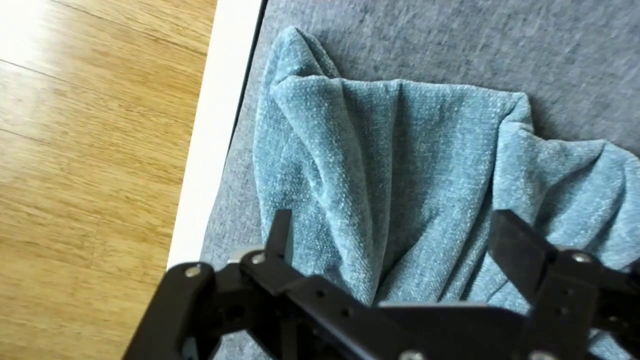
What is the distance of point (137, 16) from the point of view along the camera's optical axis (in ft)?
2.246

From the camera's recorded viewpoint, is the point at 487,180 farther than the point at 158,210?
No

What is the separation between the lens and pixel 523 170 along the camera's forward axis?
0.275 metres

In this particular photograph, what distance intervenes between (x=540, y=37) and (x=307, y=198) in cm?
21.1

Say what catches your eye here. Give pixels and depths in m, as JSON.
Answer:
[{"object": "blue towel", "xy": [440, 160], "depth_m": 0.301}]

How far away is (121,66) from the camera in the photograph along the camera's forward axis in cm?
71.4

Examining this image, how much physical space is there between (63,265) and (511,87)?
38.69 inches

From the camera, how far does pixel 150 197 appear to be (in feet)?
2.659

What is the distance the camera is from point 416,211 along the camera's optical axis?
317mm

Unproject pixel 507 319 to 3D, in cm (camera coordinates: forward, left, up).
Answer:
(9.0, -4.6, -3.4)

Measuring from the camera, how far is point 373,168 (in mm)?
284

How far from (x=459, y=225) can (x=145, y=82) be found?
66.8 cm

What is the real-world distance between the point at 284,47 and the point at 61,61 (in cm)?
66.8

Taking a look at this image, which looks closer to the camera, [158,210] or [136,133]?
[136,133]

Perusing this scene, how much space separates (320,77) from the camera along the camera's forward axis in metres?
0.238

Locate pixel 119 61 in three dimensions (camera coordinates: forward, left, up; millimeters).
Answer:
(710, 392, 233)

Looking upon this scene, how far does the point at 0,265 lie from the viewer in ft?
2.783

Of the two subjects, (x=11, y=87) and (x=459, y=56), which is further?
(x=11, y=87)
